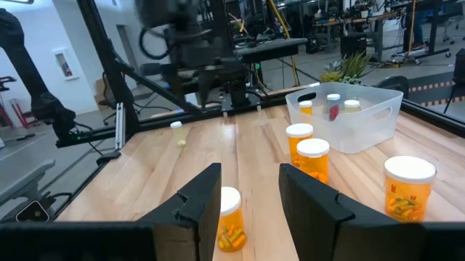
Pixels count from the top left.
tool tip to the white cap at (407, 169): 23.3cm
the orange translucent bottle at (312, 147) side relative to gripper (left/right): right
the orange translucent bottle at (312, 147) approach depth from the gripper tips: 21.3cm
